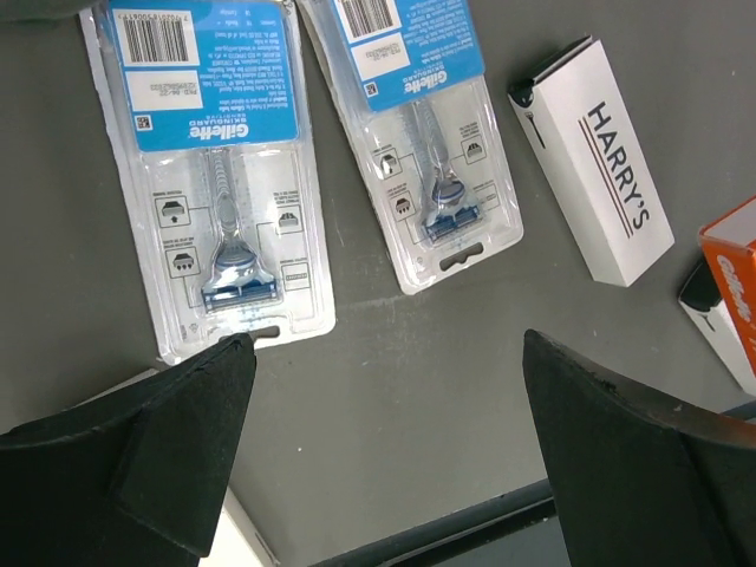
- end effector to the white box at column 568, row 105 axial: 20 centimeters.
- the blister pack at column 201, row 79 lateral position vs fingertips: Left 9 centimeters.
- the white box at column 568, row 105 horizontal side vs hand: Right.
- the white label at column 154, row 89 distance from viewpoint: 22 centimeters.
